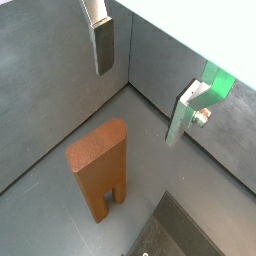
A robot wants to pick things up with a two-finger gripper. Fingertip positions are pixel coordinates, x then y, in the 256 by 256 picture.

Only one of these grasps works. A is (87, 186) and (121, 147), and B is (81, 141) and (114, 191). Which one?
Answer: B

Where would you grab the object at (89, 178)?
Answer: [[69, 188], [129, 136]]

